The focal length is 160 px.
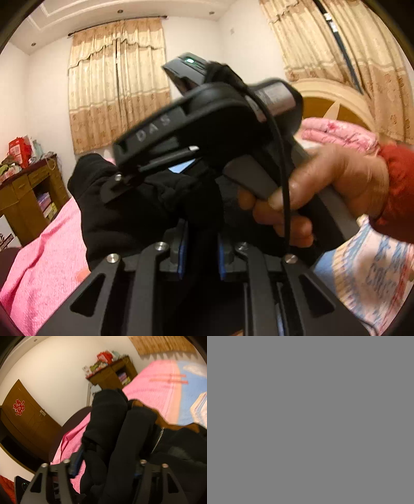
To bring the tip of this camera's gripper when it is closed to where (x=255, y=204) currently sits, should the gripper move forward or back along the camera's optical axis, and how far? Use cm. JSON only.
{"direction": "back", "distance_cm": 2.5}

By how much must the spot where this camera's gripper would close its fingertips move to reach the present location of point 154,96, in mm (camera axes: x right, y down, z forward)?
(-643, -1088, 1712)

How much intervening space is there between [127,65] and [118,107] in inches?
23.57

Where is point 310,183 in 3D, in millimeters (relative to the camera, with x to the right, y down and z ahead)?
(66, 4, 82)

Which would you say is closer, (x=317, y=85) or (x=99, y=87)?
(x=317, y=85)

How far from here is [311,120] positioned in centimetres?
87.3

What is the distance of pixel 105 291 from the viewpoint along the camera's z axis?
43 millimetres

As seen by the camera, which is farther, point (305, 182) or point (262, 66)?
point (262, 66)

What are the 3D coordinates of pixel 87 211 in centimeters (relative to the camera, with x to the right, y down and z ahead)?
(-10.5, 3.2, 11.2)

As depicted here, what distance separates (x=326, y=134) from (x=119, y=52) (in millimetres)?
2463

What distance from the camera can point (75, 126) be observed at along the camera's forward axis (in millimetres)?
1455

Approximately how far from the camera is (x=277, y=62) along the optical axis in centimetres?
131.9

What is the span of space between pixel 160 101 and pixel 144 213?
2122mm

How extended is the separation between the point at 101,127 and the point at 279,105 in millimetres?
2118

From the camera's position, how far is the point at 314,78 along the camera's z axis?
1.026 metres

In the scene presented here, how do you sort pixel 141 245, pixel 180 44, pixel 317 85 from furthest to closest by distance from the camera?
pixel 180 44 → pixel 317 85 → pixel 141 245

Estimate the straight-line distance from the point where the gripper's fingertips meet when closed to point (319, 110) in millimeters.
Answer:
1612

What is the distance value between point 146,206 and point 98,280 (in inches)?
2.81

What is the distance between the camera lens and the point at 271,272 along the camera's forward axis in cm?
6.0

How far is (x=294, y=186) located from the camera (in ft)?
0.277

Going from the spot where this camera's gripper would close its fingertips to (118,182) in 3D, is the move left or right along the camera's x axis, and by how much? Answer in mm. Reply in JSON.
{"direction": "left", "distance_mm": 61}

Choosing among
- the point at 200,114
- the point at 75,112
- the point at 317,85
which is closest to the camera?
the point at 200,114

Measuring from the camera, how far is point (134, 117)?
179.3 centimetres

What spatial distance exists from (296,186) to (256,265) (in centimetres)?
5.2

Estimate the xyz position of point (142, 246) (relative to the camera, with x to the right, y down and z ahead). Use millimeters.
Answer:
(-46, 54, 107)

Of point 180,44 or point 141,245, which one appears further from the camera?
point 180,44

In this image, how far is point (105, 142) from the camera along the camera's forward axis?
170.3 cm
